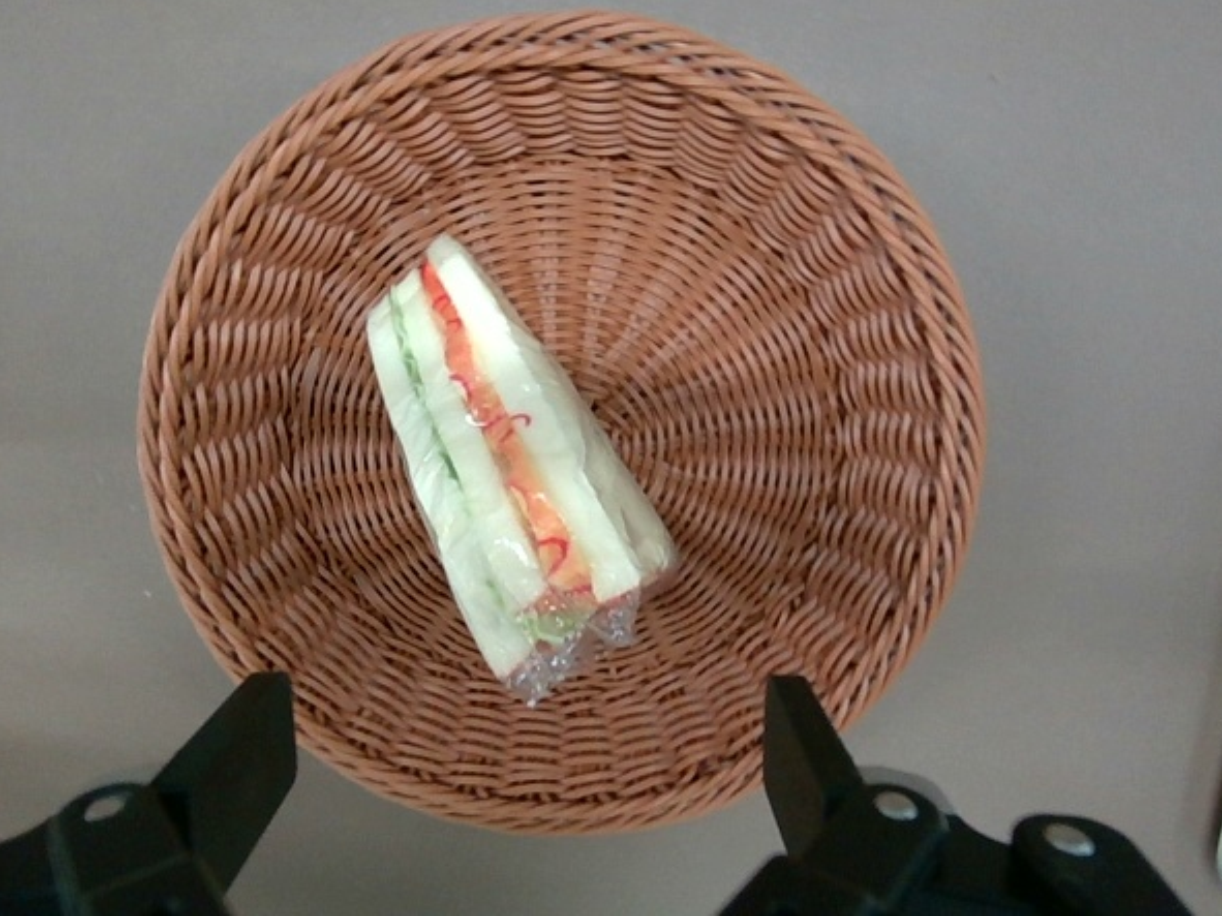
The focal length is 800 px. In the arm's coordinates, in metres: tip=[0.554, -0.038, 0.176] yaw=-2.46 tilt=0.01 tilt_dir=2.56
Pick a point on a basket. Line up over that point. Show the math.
Basket: at (797, 232)
Going straight down, the gripper lands at: (546, 602)
Offset right in the image ~ 0.088 m
Offset up in the image ~ 0.099 m
Image right, in the arm's axes = (cos(yaw), sin(yaw)) = (cos(-2.46), sin(-2.46)) = (-0.777, -0.630)
Image up, in the arm's axes = (-sin(yaw), cos(yaw)) = (0.630, -0.777)
Move = offset right * image right + offset up * image up = 0.088 * (-0.777, -0.630) + 0.099 * (0.630, -0.777) = (-0.006, -0.132) m
Target = tip + move = (0.554, -0.038) + (-0.006, -0.132) = (0.548, -0.170) m
Distance to move = sqrt((-0.006)**2 + (-0.132)**2) = 0.132 m
Lined up before moving (within 0.02 m)? 0.132 >= 0.02, so no
